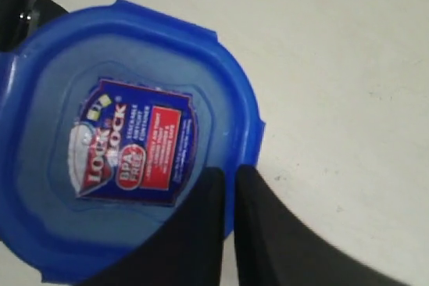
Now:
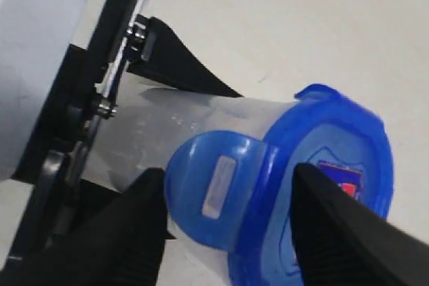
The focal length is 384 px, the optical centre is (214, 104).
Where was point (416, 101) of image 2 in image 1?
[365, 53]
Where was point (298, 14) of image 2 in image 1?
out of view
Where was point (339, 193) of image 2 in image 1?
on the gripper
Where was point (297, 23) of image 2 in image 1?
[228, 3]
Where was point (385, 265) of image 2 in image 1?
on the gripper
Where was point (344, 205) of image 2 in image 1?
on the gripper
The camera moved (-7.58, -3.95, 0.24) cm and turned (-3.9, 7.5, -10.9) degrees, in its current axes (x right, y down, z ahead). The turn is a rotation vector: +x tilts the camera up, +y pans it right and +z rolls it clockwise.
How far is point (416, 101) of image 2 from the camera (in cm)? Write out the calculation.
Match in image 1: (365, 53)
Lens distortion: small
Corrected for the turn = (365, 53) rotated by (3.9, -7.5, 10.9) degrees = (320, 53)
Shift in x = 320 − 416 = -96 px
Pixels from centre = 320 − 214 = 106 px
Depth = (focal length × move right − pixels from centre × move ahead) ÷ shift = (384 × (-7.58) − 106 × 0.24) ÷ (-96) = (-2910.72 − 25.44) ÷ (-96) = -2936.16 ÷ (-96) = 30.6 cm
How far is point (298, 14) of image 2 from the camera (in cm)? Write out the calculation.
Match in image 1: out of view, so can't triangulate
Depth ≈ 30.1 cm
